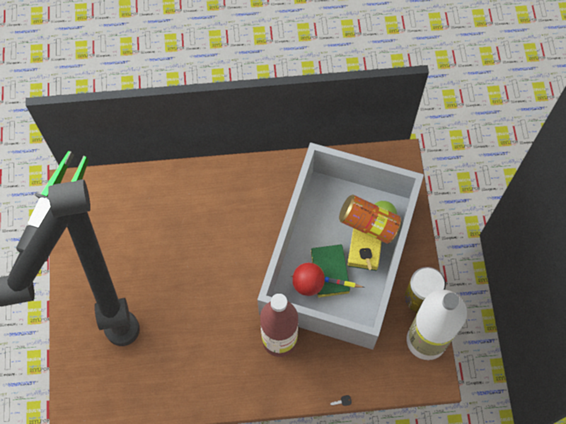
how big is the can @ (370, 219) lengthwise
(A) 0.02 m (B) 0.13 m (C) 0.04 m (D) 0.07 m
B
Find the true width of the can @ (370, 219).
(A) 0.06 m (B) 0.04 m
A
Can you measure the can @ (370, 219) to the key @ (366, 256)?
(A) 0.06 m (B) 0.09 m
B
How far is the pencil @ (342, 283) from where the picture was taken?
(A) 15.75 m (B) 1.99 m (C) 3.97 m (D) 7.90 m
B
